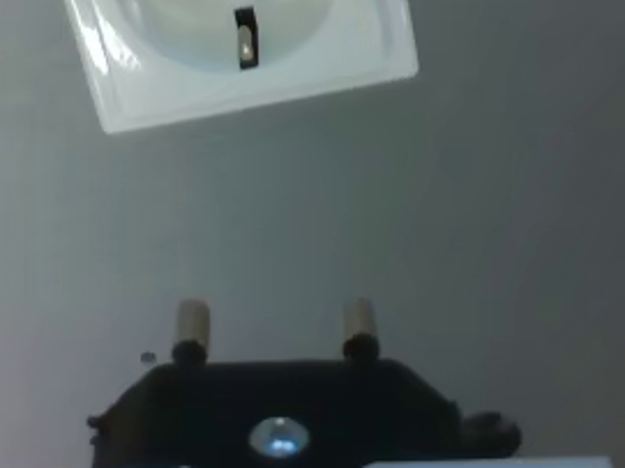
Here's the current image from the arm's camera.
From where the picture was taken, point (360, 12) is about 25 centimeters away.
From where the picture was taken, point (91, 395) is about 35 centimeters away.
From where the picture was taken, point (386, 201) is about 33 centimeters away.
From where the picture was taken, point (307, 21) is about 25 centimeters away.
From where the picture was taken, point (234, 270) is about 33 centimeters away.
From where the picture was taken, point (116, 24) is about 24 centimeters away.
